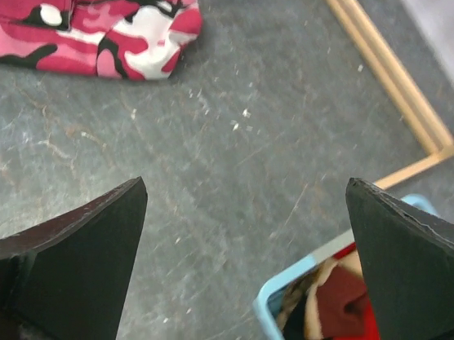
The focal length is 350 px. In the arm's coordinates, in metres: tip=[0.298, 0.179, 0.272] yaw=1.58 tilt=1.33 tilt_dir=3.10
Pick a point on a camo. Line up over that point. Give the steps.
Camo: pixel (86, 11)
Spot straight below the gripper: (195, 261)
Error right in the picture ≈ -0.160 m
Error up in the picture ≈ 0.293 m
Picture right, in the arm's axes = (cos(yaw), sin(yaw)) = (cos(1.58), sin(1.58)) = (-0.009, 1.000)
Picture up, in the arm's axes = (-sin(yaw), cos(yaw)) = (-1.000, -0.009)
Move = error right × picture right + error up × picture up = -0.160 × (-0.009, 1.000) + 0.293 × (-1.000, -0.009) = (-0.292, -0.163) m
Target = tip + move = (0.298, 0.179) + (-0.292, -0.163) = (0.006, 0.016) m
Distance to move = √((-0.292)² + (-0.163)²) = 0.334 m
Lined up to begin with (within 0.02 m)? 0.334 ≥ 0.02, so no
